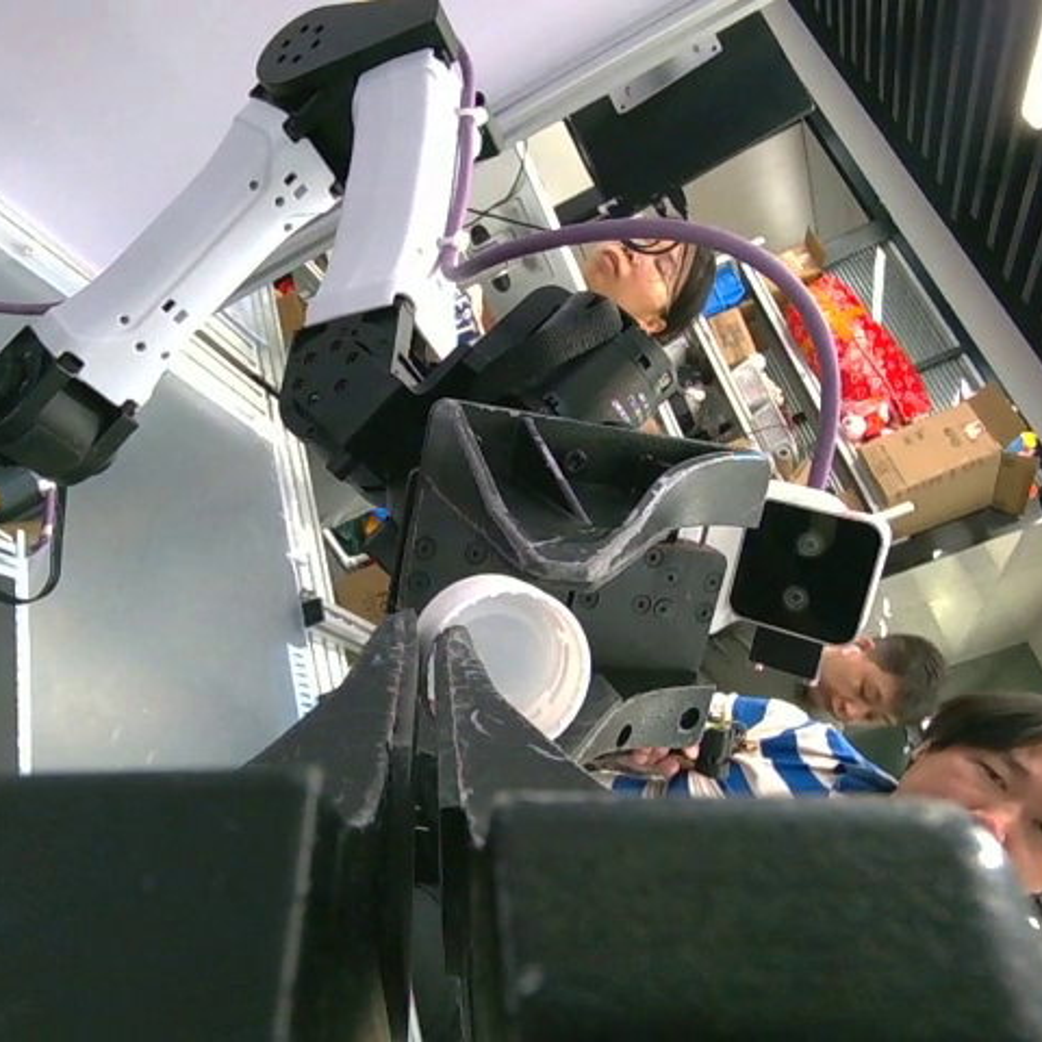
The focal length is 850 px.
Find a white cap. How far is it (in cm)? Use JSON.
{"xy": [528, 639], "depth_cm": 14.5}
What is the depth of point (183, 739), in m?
0.687
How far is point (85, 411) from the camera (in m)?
0.507
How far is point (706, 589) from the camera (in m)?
0.263
